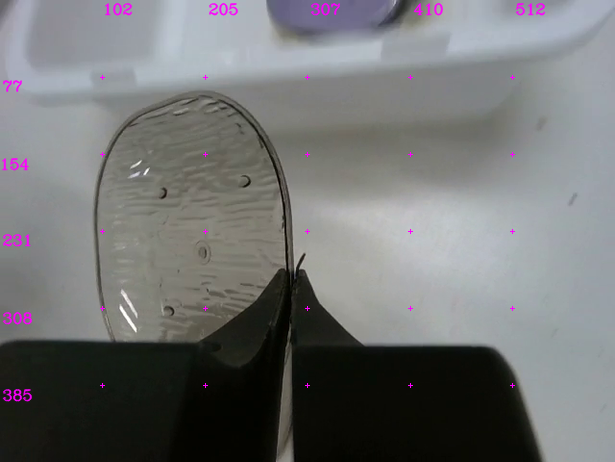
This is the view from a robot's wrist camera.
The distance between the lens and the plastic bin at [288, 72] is 240 millimetres.
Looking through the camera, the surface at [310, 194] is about 376 millimetres away.
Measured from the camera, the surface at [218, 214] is 196 millimetres away.
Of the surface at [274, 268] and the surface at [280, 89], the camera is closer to the surface at [274, 268].
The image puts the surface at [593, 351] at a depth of 293 millimetres.
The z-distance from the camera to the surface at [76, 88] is 285 millimetres.
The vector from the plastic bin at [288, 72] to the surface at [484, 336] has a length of 258 millimetres.
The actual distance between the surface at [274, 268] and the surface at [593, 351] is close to 275 millimetres.
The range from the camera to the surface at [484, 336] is 313 millimetres.
